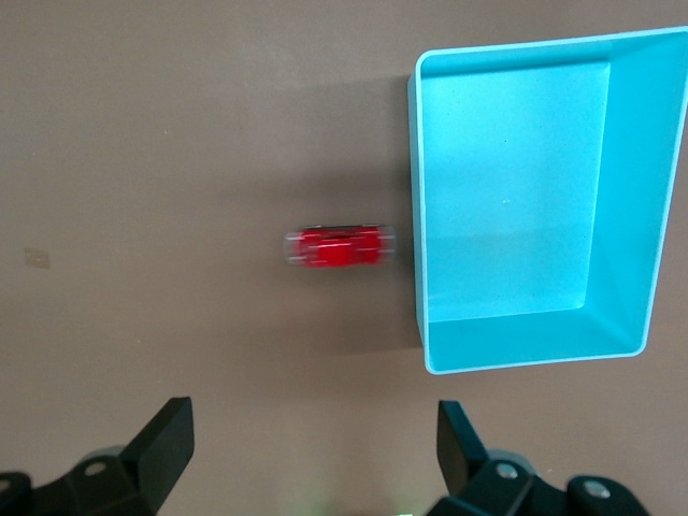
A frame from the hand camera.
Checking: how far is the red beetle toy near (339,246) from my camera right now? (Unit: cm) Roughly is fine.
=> About 47 centimeters.
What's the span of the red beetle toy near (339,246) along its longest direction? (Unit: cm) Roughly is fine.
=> About 13 centimeters.
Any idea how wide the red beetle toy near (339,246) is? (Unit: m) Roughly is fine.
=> About 0.05 meters.
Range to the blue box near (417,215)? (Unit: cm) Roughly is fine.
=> About 44 centimeters.
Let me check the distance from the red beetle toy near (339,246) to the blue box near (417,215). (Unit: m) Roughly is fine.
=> About 0.09 meters.
